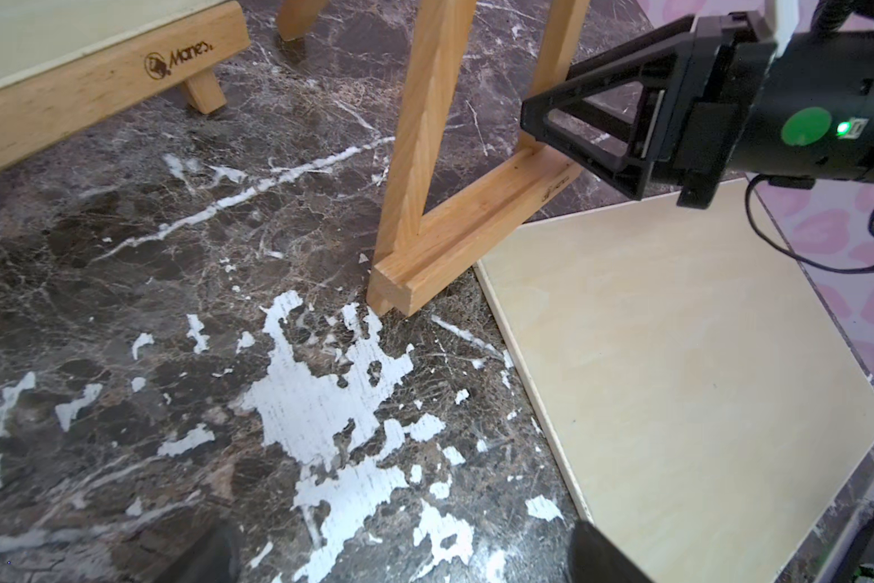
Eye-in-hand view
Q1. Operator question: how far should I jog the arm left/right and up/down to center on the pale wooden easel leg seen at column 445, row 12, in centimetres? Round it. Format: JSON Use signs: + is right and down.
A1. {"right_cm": 2, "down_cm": -12}

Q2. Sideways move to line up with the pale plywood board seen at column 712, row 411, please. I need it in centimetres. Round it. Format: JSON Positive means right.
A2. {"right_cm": 26}

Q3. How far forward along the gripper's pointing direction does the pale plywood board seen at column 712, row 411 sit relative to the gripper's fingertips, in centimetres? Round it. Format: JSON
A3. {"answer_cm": 19}

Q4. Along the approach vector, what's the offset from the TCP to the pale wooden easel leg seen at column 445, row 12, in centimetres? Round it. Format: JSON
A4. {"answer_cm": 11}

